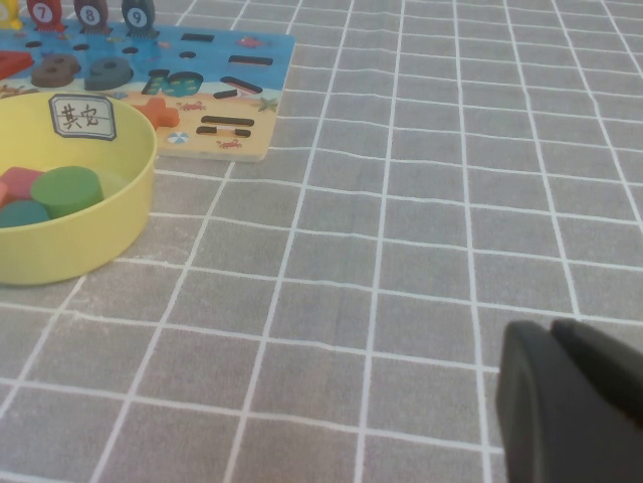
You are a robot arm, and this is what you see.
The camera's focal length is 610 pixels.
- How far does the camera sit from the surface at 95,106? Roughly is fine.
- Estimated at 37 cm.
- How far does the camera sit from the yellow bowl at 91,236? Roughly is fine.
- Estimated at 30 cm.
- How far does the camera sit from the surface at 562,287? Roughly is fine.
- Estimated at 31 cm.
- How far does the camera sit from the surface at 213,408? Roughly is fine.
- Estimated at 26 cm.
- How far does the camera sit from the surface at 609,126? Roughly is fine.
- Estimated at 43 cm.
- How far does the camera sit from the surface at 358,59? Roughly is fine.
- Estimated at 51 cm.
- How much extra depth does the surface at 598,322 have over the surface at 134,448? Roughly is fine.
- About 7 cm further away.
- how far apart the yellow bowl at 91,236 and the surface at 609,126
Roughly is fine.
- That's roughly 35 cm.
